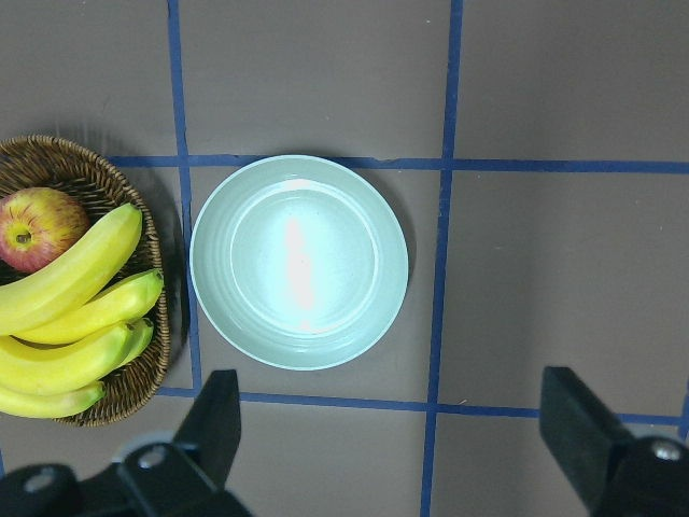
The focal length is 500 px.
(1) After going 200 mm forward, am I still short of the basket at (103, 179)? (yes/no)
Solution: Yes.
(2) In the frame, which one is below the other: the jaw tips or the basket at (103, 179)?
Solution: The jaw tips.
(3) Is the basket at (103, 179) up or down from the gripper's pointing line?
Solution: Up.
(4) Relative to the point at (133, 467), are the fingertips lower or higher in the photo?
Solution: Higher.
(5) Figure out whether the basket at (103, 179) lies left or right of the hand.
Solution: Left.
